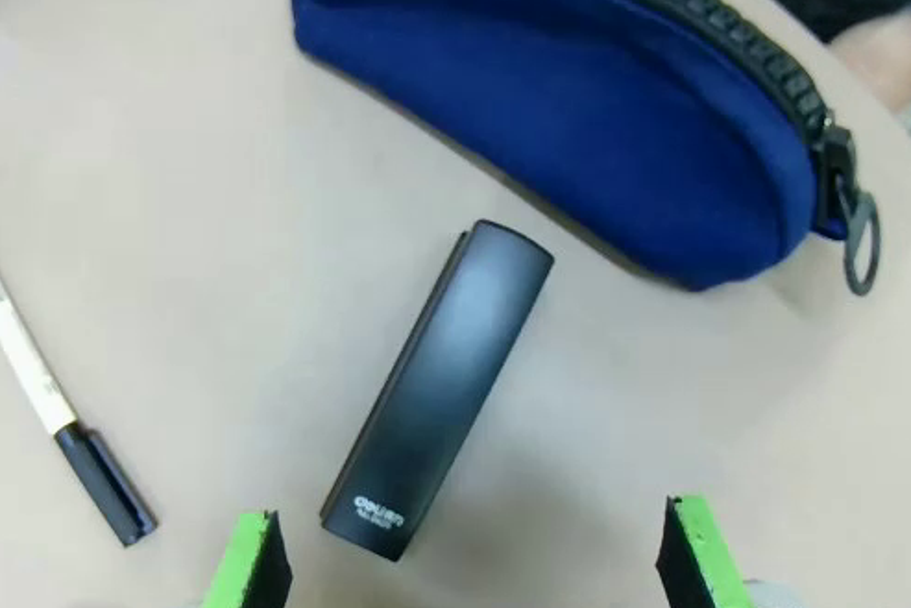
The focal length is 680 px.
The estimated width of the black stapler at (444, 389) is 3.0 centimetres.
The span of the black stapler at (444, 389) along its longest direction is 11.1 centimetres.
The distance from the camera to the navy zip pouch at (562, 76) is 21.8 centimetres.
The Euclidean distance from the black stapler at (444, 389) to the white black-capped marker at (54, 392) measures 14.7 centimetres.
Looking through the camera, the white black-capped marker at (54, 392) is about 22.6 centimetres away.
